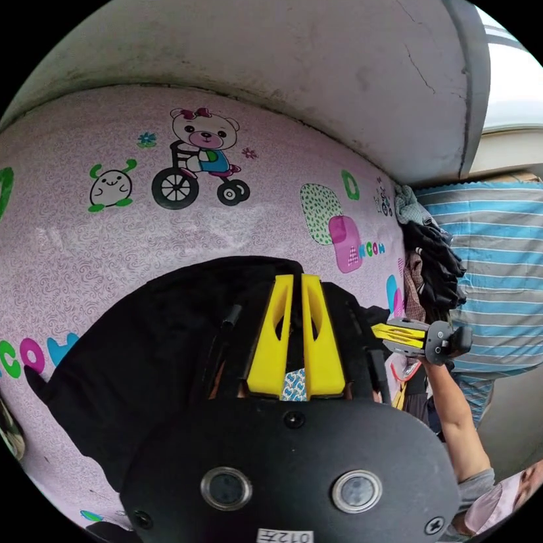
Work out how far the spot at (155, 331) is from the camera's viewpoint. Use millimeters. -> Approx. 201 millimeters.
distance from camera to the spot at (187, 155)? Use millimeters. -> Approx. 259 millimeters.
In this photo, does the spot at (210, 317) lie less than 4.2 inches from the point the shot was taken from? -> No.
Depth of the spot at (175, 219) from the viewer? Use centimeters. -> Approx. 25 centimeters.
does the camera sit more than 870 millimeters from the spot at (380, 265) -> No.
